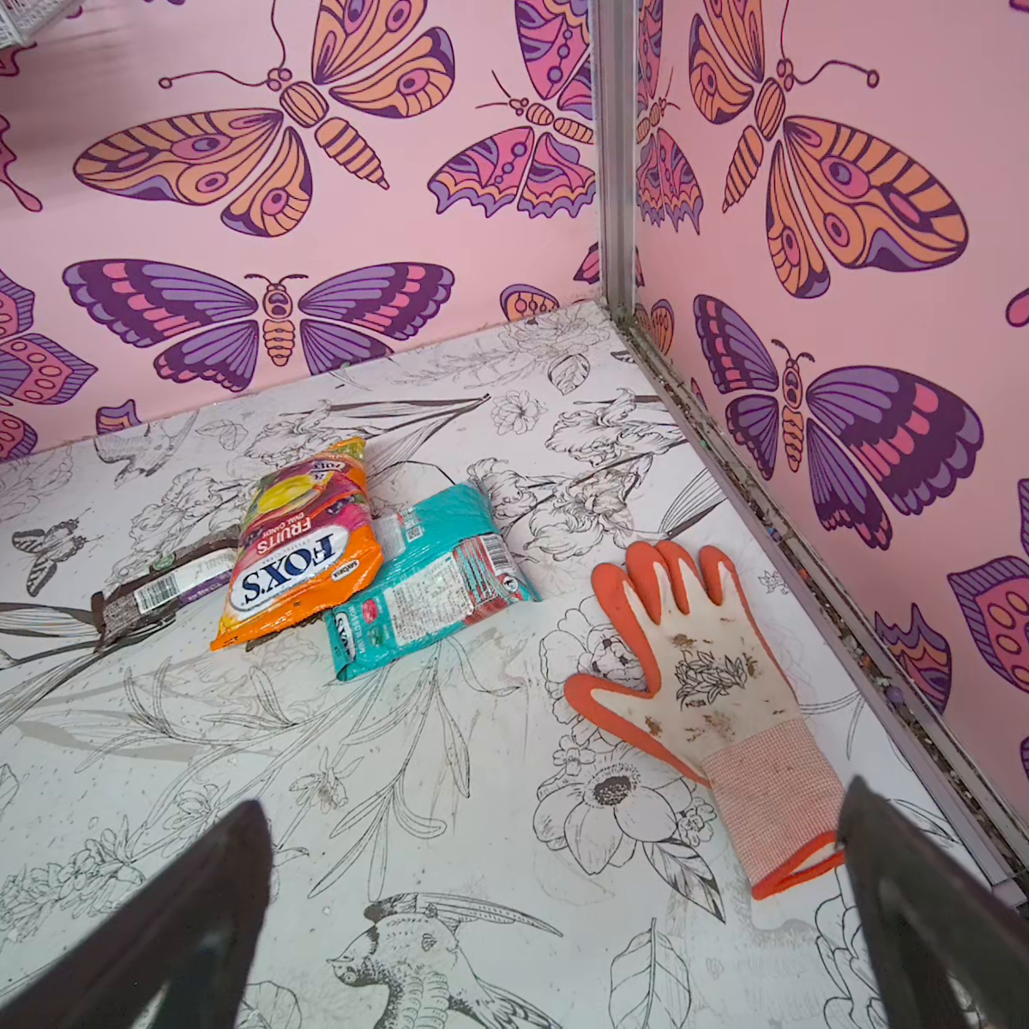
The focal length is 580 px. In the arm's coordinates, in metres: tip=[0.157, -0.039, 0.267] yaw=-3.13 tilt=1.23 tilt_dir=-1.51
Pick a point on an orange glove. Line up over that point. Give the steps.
Orange glove: pixel (715, 716)
Where the gripper would land: (623, 1003)
Gap right in the image: about 0.068 m
Gap up in the image: about 0.126 m
Image right, in the arm's axes = (cos(yaw), sin(yaw)) = (cos(-3.13), sin(-3.13)) = (-1.000, -0.012)
Image up, in the arm's axes = (-sin(yaw), cos(yaw)) = (0.012, -1.000)
Move = gap right * image right + gap up * image up = 0.068 * (-1.000, -0.012) + 0.126 * (0.012, -1.000) = (-0.066, -0.127) m
Target = tip + move = (0.157, -0.039) + (-0.066, -0.127) = (0.091, -0.166) m
Length of the move = sqrt((-0.066)^2 + (-0.127)^2) = 0.143 m
Lined up to begin with (within 0.02 m)? 0.143 >= 0.02, so no
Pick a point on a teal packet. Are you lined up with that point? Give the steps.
Teal packet: pixel (452, 580)
Where the gripper would land: (623, 1003)
Gap right in the image: about -0.104 m
Gap up in the image: about 0.227 m
Image right, in the arm's axes = (cos(yaw), sin(yaw)) = (cos(-3.13), sin(-3.13)) = (-1.000, -0.012)
Image up, in the arm's axes = (-sin(yaw), cos(yaw)) = (0.012, -1.000)
Move = gap right * image right + gap up * image up = -0.104 * (-1.000, -0.012) + 0.227 * (0.012, -1.000) = (0.107, -0.226) m
Target = tip + move = (0.157, -0.039) + (0.107, -0.226) = (0.264, -0.265) m
Length of the move = sqrt(0.107^2 + (-0.226)^2) = 0.250 m
Lined up (within 0.02 m)? 0.250 >= 0.02, so no
